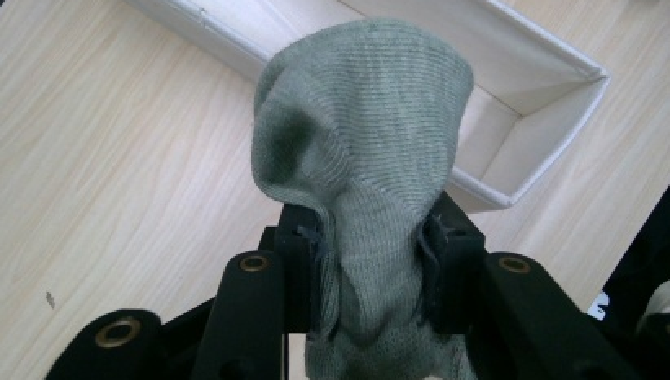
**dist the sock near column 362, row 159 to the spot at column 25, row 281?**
37.7 cm

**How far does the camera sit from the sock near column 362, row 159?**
8.7 cm

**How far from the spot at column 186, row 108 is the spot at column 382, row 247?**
29.1 cm

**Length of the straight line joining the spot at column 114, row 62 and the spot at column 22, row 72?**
9.2 cm

